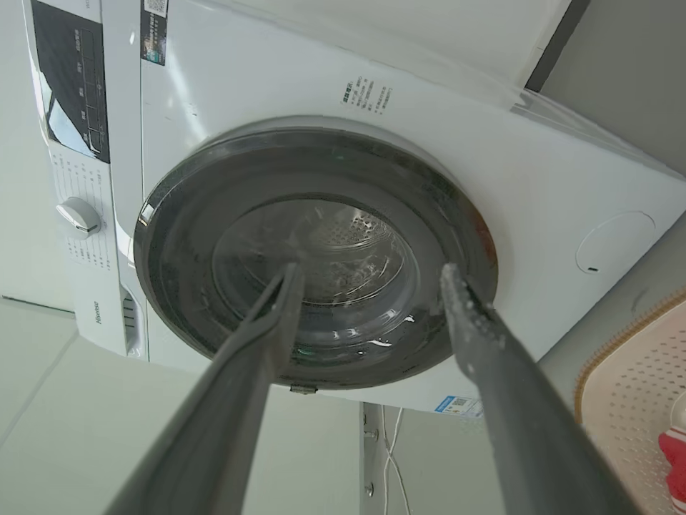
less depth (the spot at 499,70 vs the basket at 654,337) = the basket at 654,337
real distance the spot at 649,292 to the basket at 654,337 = 19.6 cm
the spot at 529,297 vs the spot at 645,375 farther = the spot at 529,297
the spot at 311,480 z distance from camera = 132.7 cm
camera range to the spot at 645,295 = 52.0 cm
